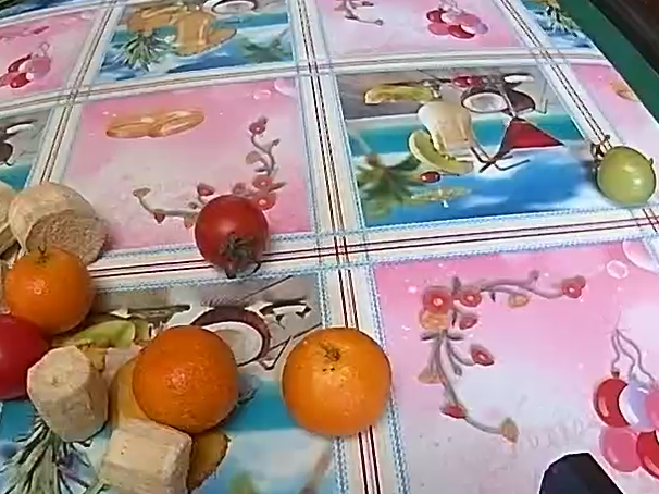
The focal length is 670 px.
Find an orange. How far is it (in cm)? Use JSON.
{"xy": [336, 378], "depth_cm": 20.0}
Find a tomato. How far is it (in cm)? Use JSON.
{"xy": [3, 348], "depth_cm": 22.5}
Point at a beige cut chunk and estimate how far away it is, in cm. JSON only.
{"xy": [143, 466], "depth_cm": 18.8}
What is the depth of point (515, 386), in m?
0.22
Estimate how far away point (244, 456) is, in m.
0.21
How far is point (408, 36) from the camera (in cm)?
39.7
